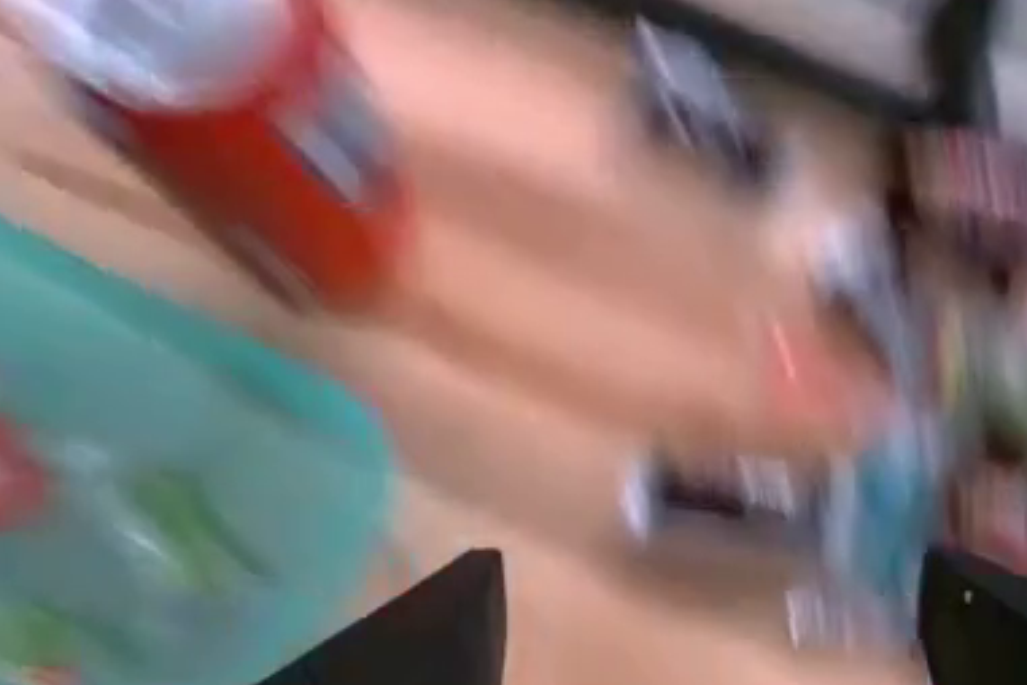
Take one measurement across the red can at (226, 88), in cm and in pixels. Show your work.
True size ≈ 5.7 cm
Edge pixels: (132, 161), (325, 14)
Size in pixels = √((325 - 132)² + (161 - 14)²) = 243 px
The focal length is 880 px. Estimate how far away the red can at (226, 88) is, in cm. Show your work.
Depth = focal length × true size / size in pixels = 880 × 5.7 / 243 = 20.6 cm
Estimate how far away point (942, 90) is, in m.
0.302
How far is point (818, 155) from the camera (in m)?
0.318
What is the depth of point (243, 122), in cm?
19.7
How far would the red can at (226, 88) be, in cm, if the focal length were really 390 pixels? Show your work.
Depth = focal length × true size / size in pixels = 390 × 5.7 / 243 = 9.1 cm
